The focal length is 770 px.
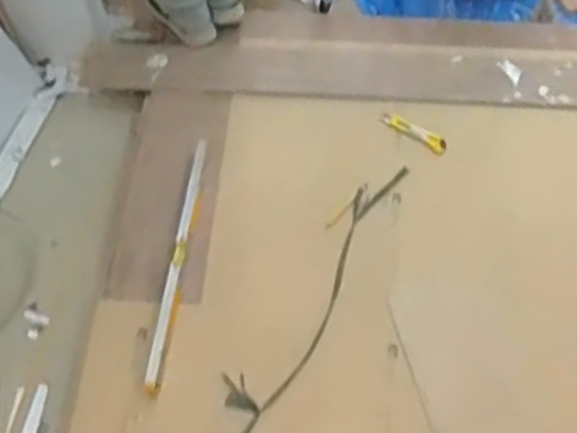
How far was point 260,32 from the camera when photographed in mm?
1987

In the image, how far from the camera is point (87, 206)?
1849 millimetres

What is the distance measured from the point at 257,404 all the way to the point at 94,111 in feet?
2.94

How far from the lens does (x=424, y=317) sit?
167.9 cm

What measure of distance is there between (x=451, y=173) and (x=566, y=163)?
284 mm

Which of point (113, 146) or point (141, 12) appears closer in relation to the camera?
point (113, 146)

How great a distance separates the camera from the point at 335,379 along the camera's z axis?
59.64 inches

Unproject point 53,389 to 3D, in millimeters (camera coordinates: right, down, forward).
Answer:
(-501, 371, 1649)

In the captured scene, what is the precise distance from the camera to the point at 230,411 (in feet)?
4.93

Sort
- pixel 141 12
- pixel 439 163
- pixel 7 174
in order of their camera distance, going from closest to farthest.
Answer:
pixel 439 163 → pixel 7 174 → pixel 141 12

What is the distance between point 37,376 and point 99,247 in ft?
1.02

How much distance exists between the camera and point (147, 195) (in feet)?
5.84

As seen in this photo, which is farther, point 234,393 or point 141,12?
point 141,12

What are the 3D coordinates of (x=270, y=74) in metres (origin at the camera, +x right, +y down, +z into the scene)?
(-0.041, -0.347, 1.922)

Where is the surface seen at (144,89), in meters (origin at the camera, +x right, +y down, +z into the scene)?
(-0.354, -0.311, 1.961)

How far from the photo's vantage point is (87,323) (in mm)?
1685

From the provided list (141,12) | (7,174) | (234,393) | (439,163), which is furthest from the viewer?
(141,12)

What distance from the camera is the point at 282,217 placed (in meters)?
1.75

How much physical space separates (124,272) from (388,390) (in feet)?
2.07

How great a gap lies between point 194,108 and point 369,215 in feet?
1.63

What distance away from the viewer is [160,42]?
2.01m

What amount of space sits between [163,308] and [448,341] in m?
0.62
